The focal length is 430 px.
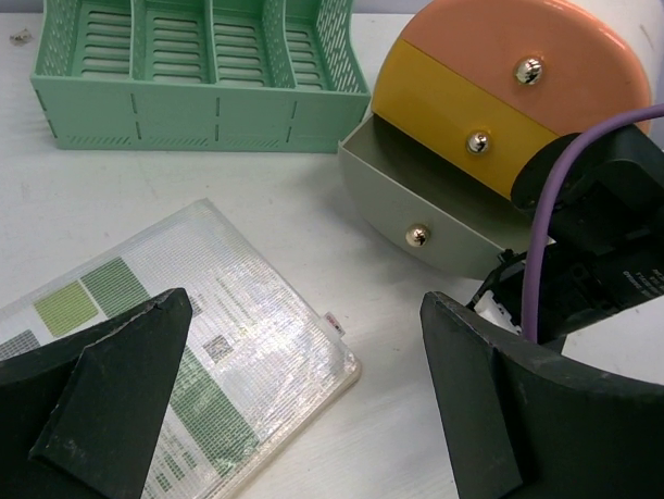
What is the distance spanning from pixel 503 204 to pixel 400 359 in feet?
0.611

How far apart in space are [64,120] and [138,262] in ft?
0.527

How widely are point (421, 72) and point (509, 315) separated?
0.224 metres

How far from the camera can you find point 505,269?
0.334 m

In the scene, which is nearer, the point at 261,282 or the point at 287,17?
the point at 261,282

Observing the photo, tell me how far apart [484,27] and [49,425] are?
377 mm

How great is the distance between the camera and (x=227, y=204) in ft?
1.478

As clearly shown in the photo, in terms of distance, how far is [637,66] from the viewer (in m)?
0.311

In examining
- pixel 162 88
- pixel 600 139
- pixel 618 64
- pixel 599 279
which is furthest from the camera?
pixel 162 88

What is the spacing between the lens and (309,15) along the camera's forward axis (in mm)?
624

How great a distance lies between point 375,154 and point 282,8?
0.255 m

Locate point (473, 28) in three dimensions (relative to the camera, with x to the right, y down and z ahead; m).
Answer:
(0.113, -0.176, 0.343)

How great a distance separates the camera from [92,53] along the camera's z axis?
1.668 ft

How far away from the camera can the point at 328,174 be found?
1.666 ft

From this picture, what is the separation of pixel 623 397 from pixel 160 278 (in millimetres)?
388

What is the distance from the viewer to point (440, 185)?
433mm

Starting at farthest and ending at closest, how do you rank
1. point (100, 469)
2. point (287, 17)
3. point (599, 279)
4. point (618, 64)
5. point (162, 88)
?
point (287, 17), point (162, 88), point (618, 64), point (599, 279), point (100, 469)

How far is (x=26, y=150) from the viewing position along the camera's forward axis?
423 mm

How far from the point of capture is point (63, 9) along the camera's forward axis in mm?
463

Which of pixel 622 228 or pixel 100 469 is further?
pixel 622 228

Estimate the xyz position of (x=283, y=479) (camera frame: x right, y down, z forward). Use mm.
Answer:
(-38, 180, 329)

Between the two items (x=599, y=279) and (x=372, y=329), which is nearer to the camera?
(x=599, y=279)

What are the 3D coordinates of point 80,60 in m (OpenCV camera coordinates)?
(-0.300, -0.226, 0.497)
